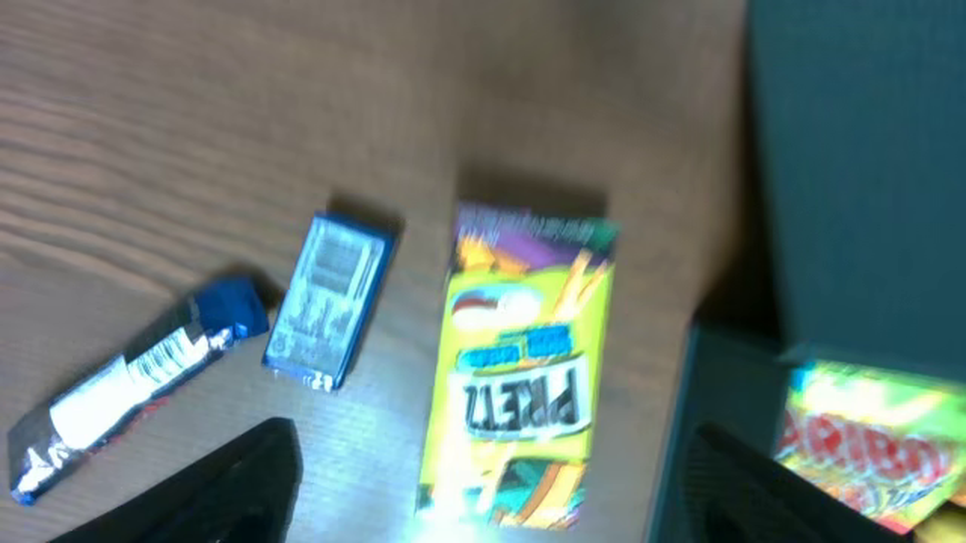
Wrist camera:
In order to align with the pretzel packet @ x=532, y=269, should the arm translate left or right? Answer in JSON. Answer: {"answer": "right"}
